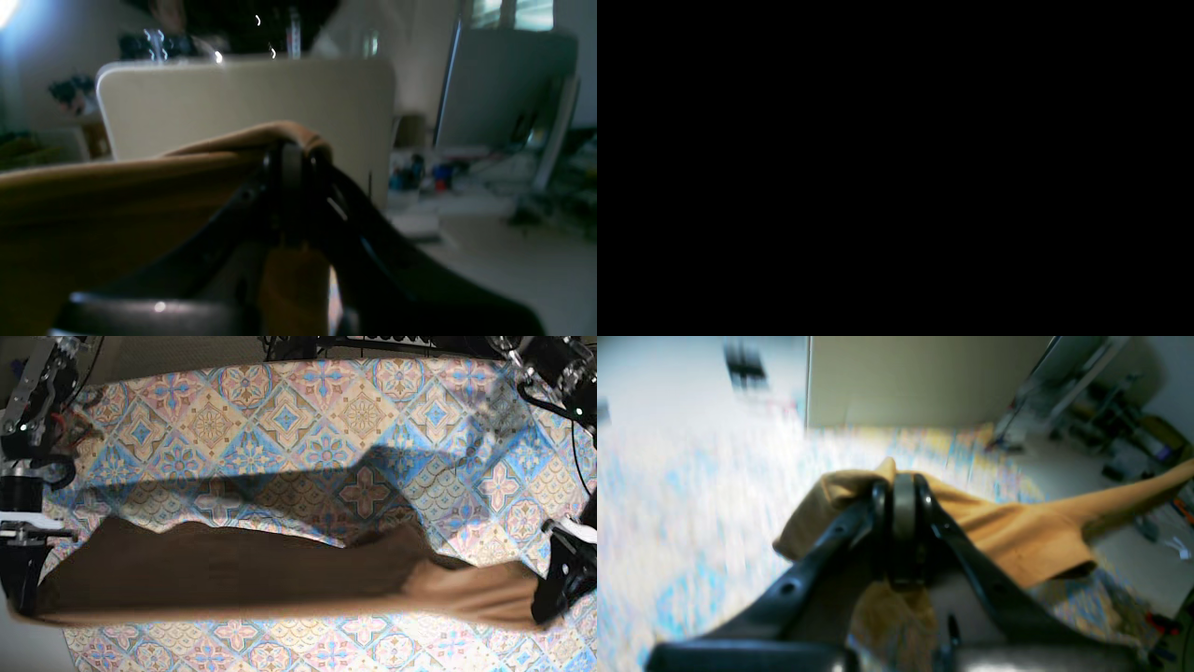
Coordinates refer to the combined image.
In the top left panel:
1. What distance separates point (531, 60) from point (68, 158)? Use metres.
It comes to 2.153 m.
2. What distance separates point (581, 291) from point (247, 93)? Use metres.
It comes to 0.744 m.
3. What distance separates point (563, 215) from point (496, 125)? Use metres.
It comes to 0.303 m.
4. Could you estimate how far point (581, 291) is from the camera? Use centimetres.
The depth is 46.8 cm.
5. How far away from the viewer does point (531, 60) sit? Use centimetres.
It's about 72.3 cm away.
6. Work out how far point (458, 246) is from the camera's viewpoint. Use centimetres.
About 60.3 cm from the camera.
